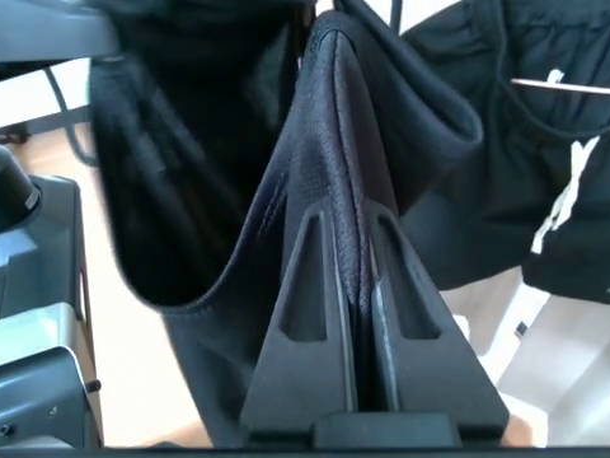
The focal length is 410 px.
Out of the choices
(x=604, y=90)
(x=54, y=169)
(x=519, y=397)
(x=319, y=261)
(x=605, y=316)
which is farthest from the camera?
(x=54, y=169)

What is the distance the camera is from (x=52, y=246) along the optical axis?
1.461ft

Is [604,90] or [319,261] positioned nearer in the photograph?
[319,261]

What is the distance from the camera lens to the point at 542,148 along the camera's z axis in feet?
1.423

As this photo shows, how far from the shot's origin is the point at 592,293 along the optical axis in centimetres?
61.1

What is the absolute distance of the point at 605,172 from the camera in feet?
1.486

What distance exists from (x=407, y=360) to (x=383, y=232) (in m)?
0.037

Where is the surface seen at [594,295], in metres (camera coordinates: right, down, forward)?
(0.449, 0.104, 0.618)

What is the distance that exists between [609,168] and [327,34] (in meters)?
0.474

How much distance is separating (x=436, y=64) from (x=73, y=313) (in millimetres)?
453

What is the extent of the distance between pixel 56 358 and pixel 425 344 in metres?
0.388

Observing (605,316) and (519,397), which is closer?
(605,316)

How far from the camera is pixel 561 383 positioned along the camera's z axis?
948mm

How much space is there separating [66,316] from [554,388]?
41.71 inches

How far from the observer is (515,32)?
430 mm

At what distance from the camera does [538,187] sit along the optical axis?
1.560ft

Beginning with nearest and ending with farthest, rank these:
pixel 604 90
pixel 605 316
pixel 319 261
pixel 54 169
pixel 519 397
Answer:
1. pixel 319 261
2. pixel 604 90
3. pixel 605 316
4. pixel 519 397
5. pixel 54 169

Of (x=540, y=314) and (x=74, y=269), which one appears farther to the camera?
(x=540, y=314)

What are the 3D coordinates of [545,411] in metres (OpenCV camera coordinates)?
(0.632, 0.479, 1.047)

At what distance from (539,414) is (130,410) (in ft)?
3.653

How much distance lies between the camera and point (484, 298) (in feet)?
3.445

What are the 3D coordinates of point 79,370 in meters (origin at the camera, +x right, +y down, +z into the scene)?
(-0.198, 0.124, 0.361)

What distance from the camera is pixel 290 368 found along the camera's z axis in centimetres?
7.1
